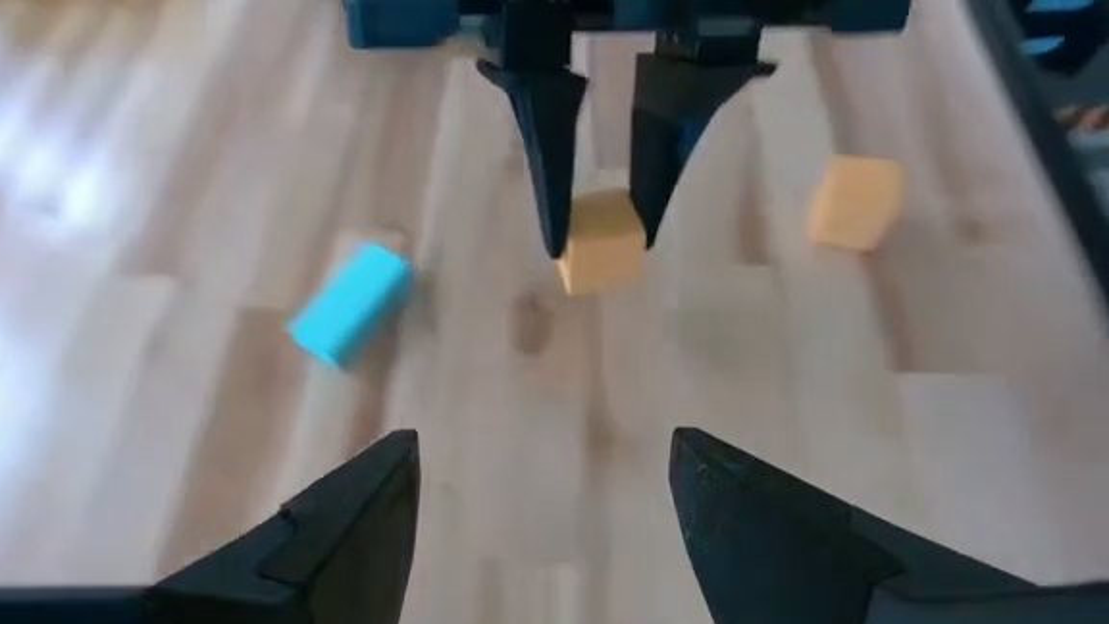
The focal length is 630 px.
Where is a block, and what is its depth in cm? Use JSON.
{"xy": [859, 201], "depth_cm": 27.6}
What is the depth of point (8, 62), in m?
0.443
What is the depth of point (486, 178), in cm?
34.5
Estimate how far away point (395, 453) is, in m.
0.095
